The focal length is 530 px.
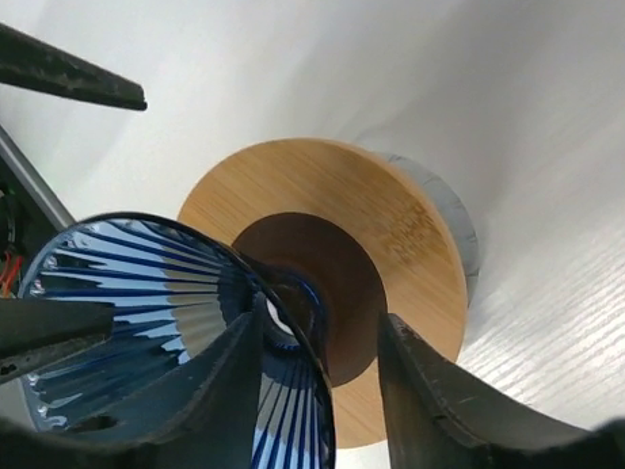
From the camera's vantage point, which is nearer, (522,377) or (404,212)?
(404,212)

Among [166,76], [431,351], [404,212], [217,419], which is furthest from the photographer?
[166,76]

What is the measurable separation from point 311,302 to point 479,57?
15.6 centimetres

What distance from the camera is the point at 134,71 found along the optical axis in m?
0.341

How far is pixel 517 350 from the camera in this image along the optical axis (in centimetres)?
27.1

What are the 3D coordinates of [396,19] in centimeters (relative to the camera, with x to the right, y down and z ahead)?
(4.2, -10.7, 26.8)

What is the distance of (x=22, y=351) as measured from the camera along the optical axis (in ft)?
0.326

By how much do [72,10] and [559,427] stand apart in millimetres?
383

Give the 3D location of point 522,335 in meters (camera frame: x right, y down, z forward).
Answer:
(0.109, 0.052, 0.269)

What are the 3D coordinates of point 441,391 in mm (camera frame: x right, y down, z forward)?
(21, 26, 86)

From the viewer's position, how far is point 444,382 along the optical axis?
0.294 ft

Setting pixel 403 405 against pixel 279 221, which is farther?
pixel 279 221

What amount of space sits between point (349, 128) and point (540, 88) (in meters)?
0.096

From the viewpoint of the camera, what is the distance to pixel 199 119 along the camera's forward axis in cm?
32.8

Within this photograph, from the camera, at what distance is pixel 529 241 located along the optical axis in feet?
0.852

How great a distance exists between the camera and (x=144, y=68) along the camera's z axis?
1.109 feet

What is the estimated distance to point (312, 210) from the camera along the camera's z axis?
0.624 feet

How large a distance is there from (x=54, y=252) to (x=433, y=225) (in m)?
0.112

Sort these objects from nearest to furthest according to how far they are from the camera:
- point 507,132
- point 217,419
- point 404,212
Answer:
1. point 217,419
2. point 404,212
3. point 507,132

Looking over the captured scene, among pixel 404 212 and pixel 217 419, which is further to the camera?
pixel 404 212

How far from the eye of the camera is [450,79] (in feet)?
0.859
